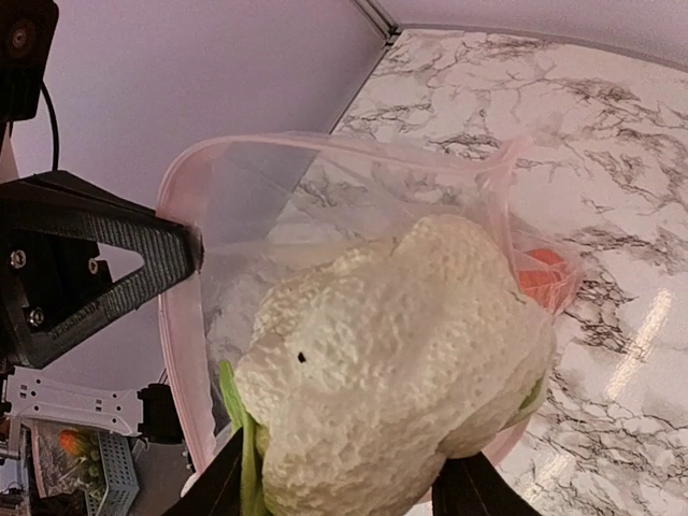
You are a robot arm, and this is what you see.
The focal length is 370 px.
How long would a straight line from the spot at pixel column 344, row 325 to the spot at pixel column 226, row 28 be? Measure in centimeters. 59.7
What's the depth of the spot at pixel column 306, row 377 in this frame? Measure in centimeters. 6.7
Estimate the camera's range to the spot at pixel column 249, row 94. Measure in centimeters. 57.0
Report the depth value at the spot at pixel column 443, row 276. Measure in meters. 0.072
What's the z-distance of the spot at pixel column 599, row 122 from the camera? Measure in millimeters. 319
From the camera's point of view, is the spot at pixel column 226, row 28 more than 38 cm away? yes
